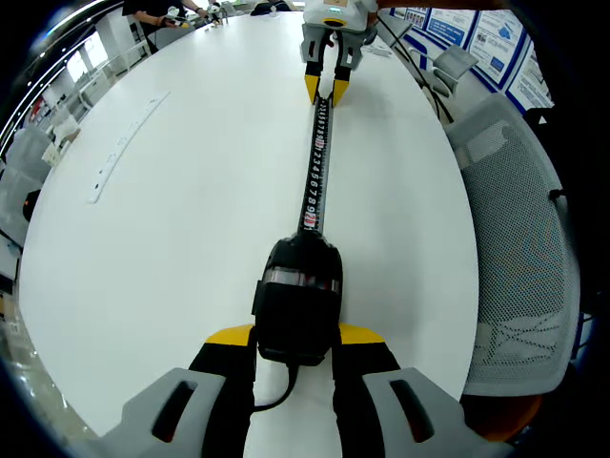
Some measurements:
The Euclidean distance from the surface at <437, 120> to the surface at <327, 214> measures 33.0 centimetres.
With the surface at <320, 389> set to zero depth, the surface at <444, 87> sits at 95.4 centimetres.
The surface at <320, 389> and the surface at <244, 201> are 20.0 centimetres apart.
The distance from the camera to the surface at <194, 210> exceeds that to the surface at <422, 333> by 3.7 centimetres.
